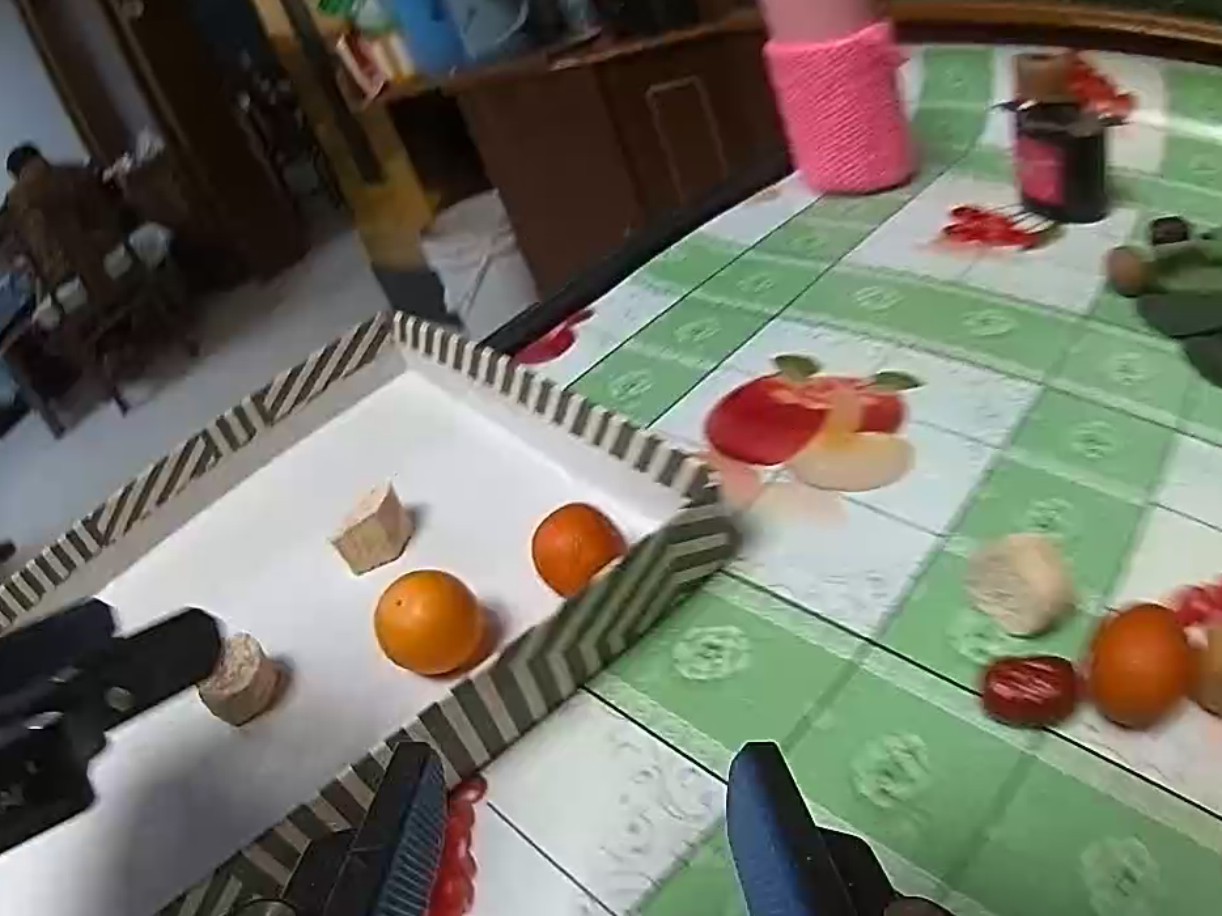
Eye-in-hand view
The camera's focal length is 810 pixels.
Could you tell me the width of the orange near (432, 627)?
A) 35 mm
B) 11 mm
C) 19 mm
A)
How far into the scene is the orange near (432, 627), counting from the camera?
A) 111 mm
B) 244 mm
B)
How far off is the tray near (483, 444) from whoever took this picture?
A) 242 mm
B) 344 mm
B)
